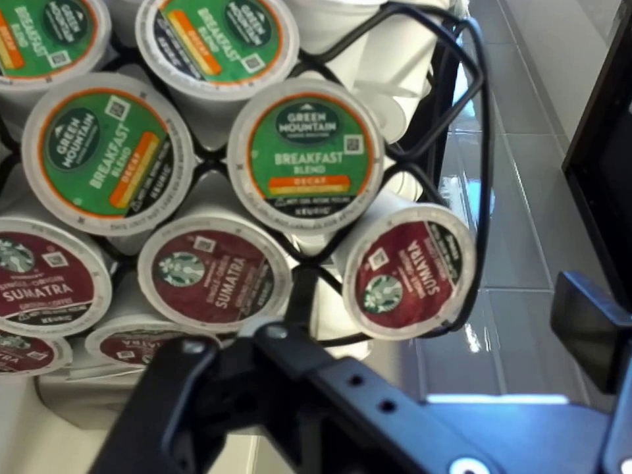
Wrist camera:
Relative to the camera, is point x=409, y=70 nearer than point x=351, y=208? no
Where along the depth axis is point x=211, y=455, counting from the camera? 10.9 cm
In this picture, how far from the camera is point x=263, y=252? 15.9 cm
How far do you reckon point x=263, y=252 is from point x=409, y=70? 10.8 cm
